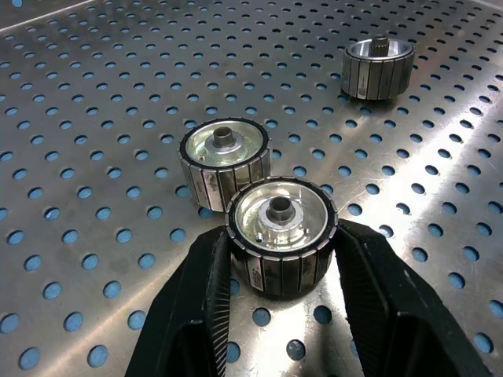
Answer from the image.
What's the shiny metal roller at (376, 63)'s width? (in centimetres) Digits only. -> 3.7
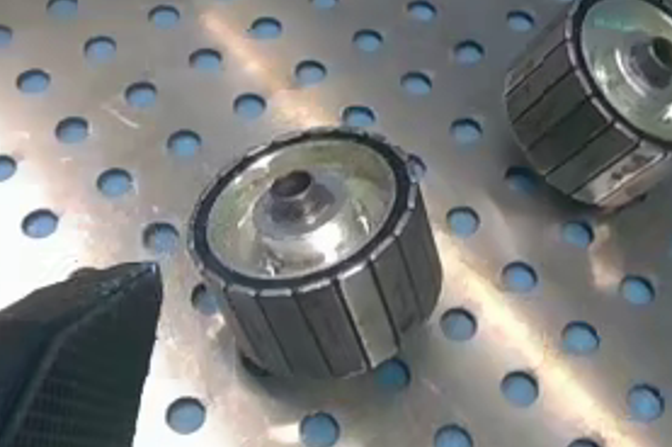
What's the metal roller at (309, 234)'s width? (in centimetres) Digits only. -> 3.4
